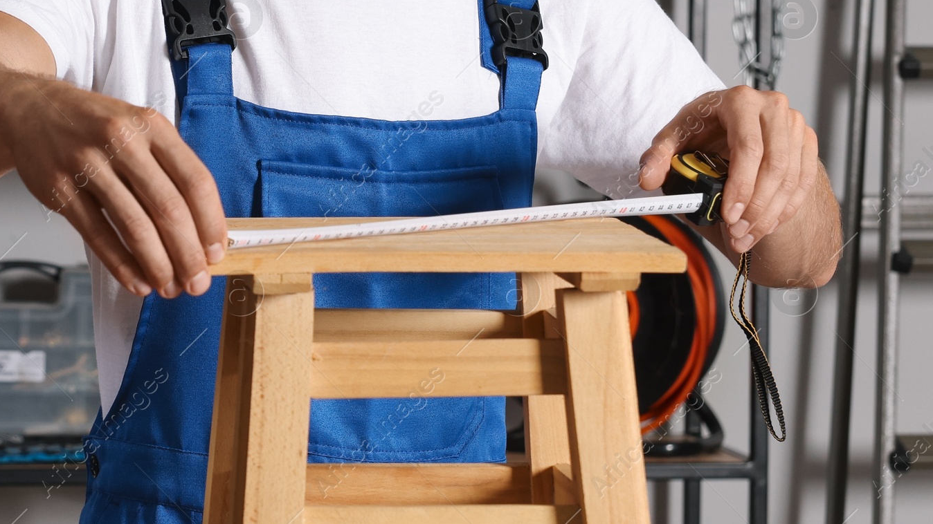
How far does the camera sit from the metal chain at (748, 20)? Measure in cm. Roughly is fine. 177
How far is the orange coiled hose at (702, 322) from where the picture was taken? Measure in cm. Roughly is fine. 174
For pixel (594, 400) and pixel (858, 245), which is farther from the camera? pixel (858, 245)
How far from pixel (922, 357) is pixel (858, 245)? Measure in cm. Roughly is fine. 20
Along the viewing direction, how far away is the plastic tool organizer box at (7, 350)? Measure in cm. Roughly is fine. 174
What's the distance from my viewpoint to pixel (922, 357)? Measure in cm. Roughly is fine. 192
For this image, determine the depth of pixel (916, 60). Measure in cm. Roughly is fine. 176
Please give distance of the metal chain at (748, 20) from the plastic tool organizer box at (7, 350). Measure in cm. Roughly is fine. 92
